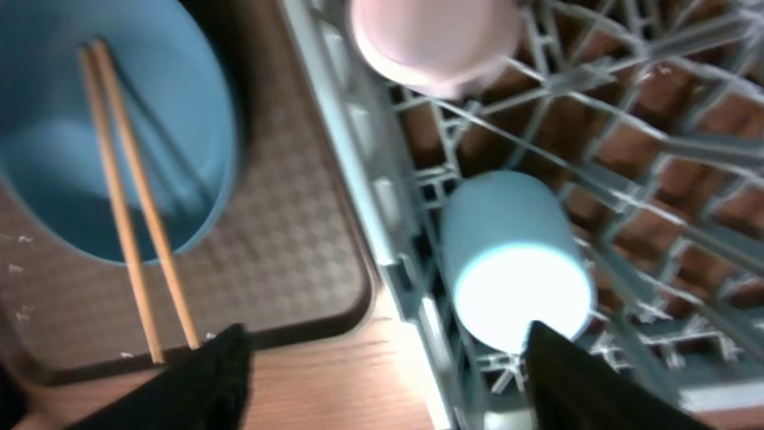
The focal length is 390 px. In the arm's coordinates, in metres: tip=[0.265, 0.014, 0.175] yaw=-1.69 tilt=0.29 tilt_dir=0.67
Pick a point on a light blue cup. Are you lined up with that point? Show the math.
Light blue cup: pixel (518, 282)
Going straight down, the gripper lands at: (432, 209)
Error right in the picture ≈ 0.043 m
Error up in the picture ≈ -0.009 m
Picture right, in the arm's axes = (cos(yaw), sin(yaw)) = (cos(-1.69), sin(-1.69)) = (-0.119, -0.993)
Picture up, in the arm's axes = (-sin(yaw), cos(yaw)) = (0.993, -0.119)
Move = error right × picture right + error up × picture up = 0.043 × (-0.119, -0.993) + (-0.009) × (0.993, -0.119) = (-0.014, -0.042) m
Target = tip + move = (0.265, 0.014) + (-0.014, -0.042) = (0.251, -0.028) m
Length of the move = √((-0.014)² + (-0.042)²) = 0.044 m
Lined up (within 0.02 m)? 0.044 ≥ 0.02, so no
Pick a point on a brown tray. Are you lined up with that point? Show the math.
Brown tray: pixel (279, 275)
Going straight down, the gripper lands at: (432, 209)
Error right in the picture ≈ -0.120 m
Error up in the picture ≈ -0.063 m
Picture right, in the arm's axes = (cos(yaw), sin(yaw)) = (cos(-1.69), sin(-1.69)) = (-0.119, -0.993)
Picture up, in the arm's axes = (-sin(yaw), cos(yaw)) = (0.993, -0.119)
Move = error right × picture right + error up × picture up = -0.120 × (-0.119, -0.993) + (-0.063) × (0.993, -0.119) = (-0.048, 0.127) m
Target = tip + move = (0.265, 0.014) + (-0.048, 0.127) = (0.217, 0.141) m
Length of the move = √((-0.048)² + 0.127²) = 0.136 m
Lined up (within 0.02 m)? 0.136 ≥ 0.02, so no
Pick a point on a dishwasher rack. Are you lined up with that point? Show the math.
Dishwasher rack: pixel (709, 380)
Going straight down, the gripper lands at: (432, 209)
Error right in the picture ≈ 0.176 m
Error up in the picture ≈ -0.098 m
Picture right, in the arm's axes = (cos(yaw), sin(yaw)) = (cos(-1.69), sin(-1.69)) = (-0.119, -0.993)
Picture up, in the arm's axes = (-sin(yaw), cos(yaw)) = (0.993, -0.119)
Move = error right × picture right + error up × picture up = 0.176 × (-0.119, -0.993) + (-0.098) × (0.993, -0.119) = (-0.118, -0.163) m
Target = tip + move = (0.265, 0.014) + (-0.118, -0.163) = (0.147, -0.149) m
Length of the move = √((-0.118)² + (-0.163)²) = 0.201 m
Lined up (within 0.02 m)? 0.201 ≥ 0.02, so no
